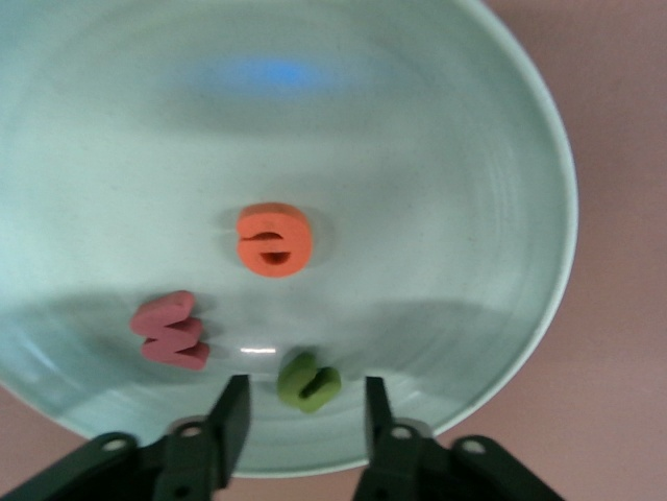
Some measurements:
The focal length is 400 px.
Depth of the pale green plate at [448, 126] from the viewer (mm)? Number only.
121
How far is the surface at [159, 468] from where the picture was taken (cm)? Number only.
10.7
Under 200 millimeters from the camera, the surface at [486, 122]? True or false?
true
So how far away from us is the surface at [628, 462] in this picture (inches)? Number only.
8.7
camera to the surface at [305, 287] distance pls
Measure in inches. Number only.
6.1
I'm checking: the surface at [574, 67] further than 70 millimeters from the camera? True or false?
true
